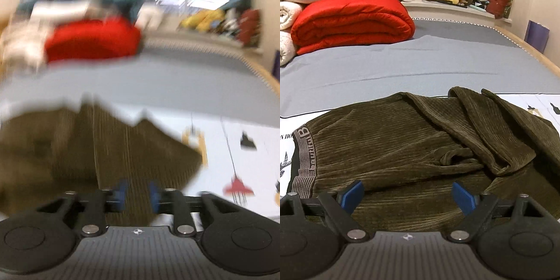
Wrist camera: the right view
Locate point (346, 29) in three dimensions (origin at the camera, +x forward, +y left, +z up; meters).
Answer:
(0.570, 0.295, 0.456)

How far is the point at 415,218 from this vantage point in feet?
0.80

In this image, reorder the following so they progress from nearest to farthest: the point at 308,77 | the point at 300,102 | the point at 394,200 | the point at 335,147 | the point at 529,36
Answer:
the point at 394,200 → the point at 335,147 → the point at 300,102 → the point at 308,77 → the point at 529,36

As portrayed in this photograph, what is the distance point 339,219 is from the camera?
0.07m

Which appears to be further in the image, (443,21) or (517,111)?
(443,21)

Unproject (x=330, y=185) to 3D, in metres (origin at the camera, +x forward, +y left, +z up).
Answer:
(0.244, 0.141, -0.073)

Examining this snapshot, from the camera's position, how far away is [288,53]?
20.47 inches

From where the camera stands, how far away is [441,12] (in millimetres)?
999

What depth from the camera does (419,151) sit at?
308mm

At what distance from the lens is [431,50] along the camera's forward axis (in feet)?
2.13

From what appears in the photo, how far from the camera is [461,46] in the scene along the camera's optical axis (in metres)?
0.72

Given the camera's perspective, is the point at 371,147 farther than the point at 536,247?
Yes

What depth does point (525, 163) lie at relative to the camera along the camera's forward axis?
0.927ft

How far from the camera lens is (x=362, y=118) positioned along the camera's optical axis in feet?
1.19

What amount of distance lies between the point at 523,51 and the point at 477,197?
117.9 cm

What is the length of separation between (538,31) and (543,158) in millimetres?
1240

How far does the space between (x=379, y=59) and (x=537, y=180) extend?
59.9cm

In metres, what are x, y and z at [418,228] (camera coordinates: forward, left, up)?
(0.236, 0.001, -0.131)

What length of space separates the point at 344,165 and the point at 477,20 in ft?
4.53

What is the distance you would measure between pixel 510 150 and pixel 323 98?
47.1cm

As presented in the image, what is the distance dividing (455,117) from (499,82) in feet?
1.01

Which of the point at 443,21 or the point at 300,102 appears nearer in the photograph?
the point at 300,102

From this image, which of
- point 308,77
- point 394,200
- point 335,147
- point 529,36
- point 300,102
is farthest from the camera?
point 529,36
